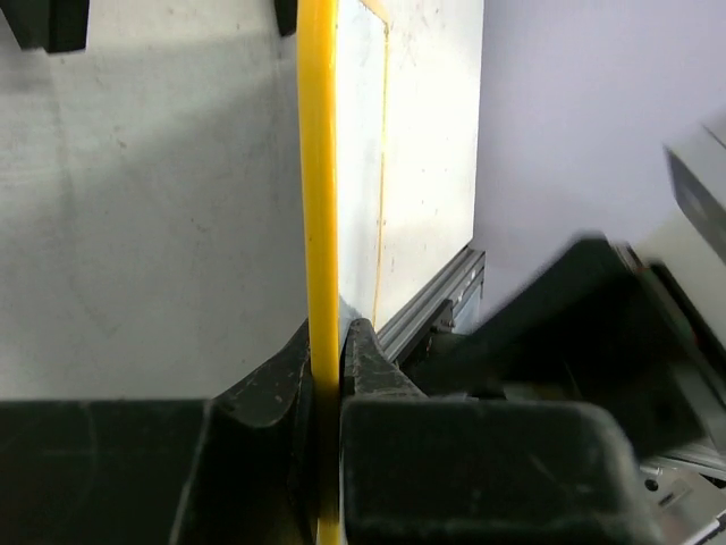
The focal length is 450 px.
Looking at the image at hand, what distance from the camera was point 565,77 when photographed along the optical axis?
63.5 cm

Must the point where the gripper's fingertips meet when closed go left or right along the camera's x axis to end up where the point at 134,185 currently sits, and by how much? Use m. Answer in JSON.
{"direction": "left", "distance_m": 0.090}

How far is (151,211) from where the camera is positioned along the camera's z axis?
0.20 m

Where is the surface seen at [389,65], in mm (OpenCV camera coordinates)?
(31, -184, 385)

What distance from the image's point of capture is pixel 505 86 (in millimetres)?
673

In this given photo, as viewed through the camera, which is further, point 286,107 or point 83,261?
point 286,107

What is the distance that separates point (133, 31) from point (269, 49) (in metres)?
0.09

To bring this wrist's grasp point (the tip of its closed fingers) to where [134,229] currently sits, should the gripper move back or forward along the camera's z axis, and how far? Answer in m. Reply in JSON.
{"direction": "forward", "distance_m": 0.045}

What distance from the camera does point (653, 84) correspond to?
59.2 centimetres

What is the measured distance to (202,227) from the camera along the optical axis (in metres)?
0.23

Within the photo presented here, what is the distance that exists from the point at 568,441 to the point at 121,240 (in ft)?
0.65

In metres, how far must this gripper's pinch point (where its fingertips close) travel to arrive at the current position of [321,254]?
0.07

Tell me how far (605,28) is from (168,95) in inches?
24.87

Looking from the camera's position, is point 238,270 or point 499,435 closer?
point 499,435

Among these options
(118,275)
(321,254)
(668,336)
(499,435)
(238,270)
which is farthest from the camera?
(238,270)

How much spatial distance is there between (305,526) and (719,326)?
0.472 feet

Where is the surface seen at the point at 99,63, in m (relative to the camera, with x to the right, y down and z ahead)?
(-0.099, -0.083, 0.170)

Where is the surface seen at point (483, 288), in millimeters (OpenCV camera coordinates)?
(240, 23, 828)

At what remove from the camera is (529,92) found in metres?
0.66

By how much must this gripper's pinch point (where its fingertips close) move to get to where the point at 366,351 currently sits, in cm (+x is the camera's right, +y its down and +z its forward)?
(0.8, 0.1, -4.1)

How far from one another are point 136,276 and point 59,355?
0.04 meters

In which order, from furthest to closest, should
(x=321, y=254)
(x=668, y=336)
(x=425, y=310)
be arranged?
(x=425, y=310) → (x=668, y=336) → (x=321, y=254)

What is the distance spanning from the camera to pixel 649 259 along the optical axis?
0.534ft

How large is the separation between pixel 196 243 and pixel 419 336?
36.8cm

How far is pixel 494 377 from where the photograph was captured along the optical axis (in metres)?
0.21

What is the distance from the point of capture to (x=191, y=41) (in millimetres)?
205
